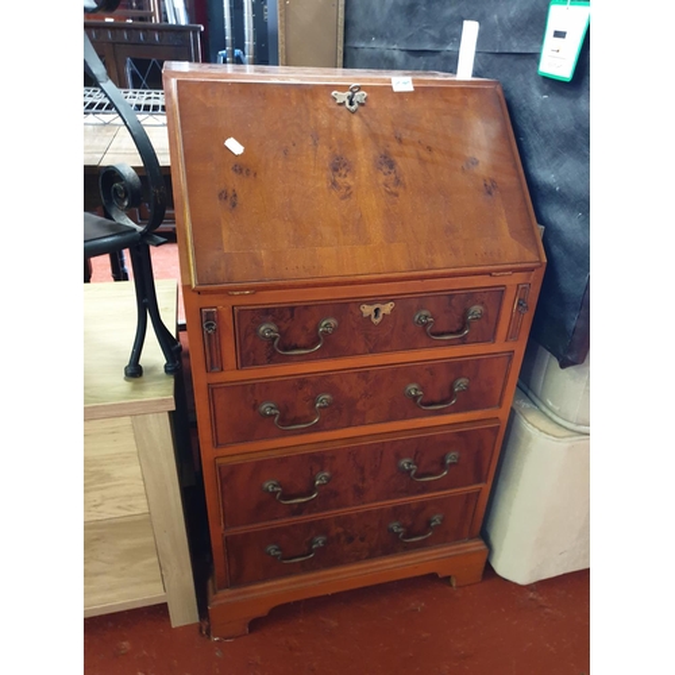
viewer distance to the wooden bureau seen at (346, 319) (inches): 51.3
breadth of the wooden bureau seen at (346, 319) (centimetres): 57.9
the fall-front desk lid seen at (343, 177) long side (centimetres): 58.4
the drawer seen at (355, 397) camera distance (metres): 1.394
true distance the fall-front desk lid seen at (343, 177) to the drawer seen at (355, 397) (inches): 14.9
